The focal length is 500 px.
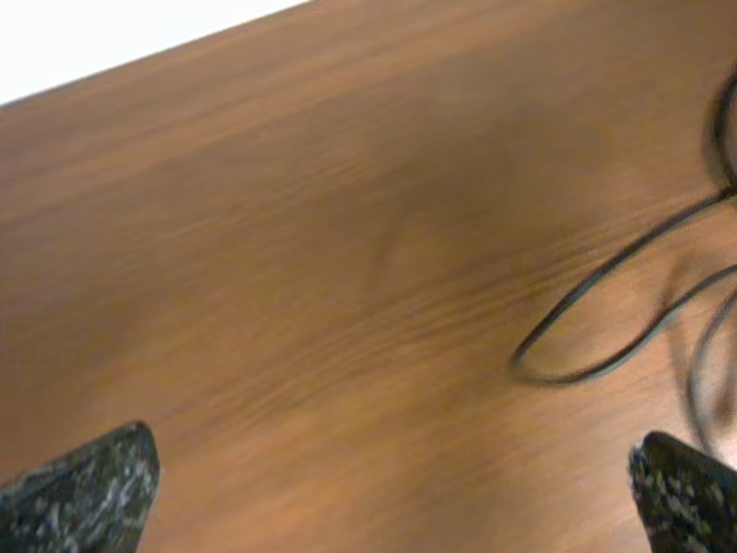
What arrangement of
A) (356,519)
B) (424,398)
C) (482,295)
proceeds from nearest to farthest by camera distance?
(356,519) < (424,398) < (482,295)

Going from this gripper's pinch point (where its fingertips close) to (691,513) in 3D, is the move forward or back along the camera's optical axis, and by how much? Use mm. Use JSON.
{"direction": "back", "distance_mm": 19}

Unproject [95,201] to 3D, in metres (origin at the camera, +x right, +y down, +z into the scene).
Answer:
(-0.253, -0.069, 0.484)

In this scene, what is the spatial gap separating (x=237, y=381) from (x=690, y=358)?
35.5cm

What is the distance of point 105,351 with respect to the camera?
422 millimetres

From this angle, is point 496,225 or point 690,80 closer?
point 496,225

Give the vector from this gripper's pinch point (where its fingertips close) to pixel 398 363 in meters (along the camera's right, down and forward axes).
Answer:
(0.018, 0.034, 0.297)

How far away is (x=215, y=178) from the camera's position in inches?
18.93

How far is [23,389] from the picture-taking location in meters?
0.416

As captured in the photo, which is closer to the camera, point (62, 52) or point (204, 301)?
point (204, 301)

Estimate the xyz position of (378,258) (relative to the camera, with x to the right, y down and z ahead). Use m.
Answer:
(0.009, -0.015, 0.430)

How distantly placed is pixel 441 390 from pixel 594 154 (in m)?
0.264

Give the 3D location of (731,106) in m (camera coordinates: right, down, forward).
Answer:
(0.354, -0.166, 0.457)

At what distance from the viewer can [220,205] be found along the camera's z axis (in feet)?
1.537

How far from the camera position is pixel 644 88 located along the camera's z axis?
47.6cm

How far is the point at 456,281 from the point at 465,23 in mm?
304

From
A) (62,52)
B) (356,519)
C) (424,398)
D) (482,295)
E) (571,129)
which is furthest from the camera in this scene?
(62,52)

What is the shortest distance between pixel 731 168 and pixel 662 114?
0.266 feet

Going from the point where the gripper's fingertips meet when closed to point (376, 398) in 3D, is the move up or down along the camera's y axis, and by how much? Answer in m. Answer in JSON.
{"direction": "down", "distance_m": 0.060}

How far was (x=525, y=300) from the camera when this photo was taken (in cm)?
40.1

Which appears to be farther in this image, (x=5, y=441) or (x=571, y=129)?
(x=571, y=129)

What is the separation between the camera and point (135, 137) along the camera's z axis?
0.511m

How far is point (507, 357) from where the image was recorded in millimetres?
385

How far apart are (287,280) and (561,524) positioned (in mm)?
280

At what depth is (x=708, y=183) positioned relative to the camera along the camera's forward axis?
42.6cm

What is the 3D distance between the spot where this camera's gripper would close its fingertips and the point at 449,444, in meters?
0.289

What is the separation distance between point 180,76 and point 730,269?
56.0cm
